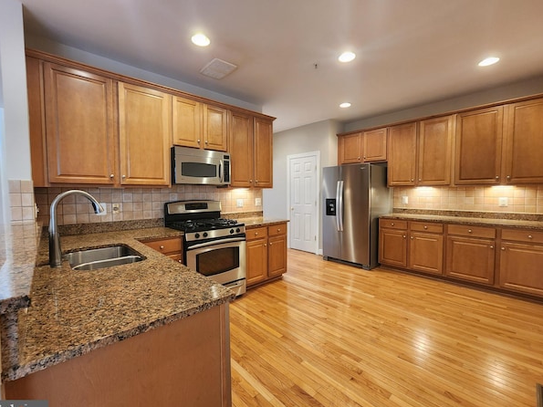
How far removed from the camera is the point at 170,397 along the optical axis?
866 mm

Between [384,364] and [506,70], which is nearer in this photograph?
[384,364]

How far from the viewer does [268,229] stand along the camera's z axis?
11.2ft

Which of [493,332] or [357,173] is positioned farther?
[357,173]

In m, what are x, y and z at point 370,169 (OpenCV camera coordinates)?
(1.55, -0.53, 3.95)

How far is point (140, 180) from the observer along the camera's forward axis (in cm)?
256

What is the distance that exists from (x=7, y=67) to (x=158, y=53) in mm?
1141

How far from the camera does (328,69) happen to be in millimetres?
2824

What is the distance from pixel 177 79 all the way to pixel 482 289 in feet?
15.1

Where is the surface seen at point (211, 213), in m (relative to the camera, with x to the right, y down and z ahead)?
(-0.79, 0.13, 3.31)

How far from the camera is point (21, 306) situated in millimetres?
534

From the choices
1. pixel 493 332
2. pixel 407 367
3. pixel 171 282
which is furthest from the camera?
pixel 493 332

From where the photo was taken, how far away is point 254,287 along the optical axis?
335 cm

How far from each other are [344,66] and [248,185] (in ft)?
6.06

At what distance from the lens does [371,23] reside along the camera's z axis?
2.05 m

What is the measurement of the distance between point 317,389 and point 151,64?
10.8ft

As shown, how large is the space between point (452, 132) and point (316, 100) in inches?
76.2

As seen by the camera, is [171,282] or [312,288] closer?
[171,282]

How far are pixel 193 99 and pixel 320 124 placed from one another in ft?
8.97

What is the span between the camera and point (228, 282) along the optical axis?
2912mm

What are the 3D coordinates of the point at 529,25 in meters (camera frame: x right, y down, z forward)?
(2.11, -1.45, 2.09)

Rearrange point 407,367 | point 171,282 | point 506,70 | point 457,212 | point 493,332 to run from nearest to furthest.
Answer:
point 171,282
point 407,367
point 493,332
point 506,70
point 457,212

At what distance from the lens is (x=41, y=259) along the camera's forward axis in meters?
1.32
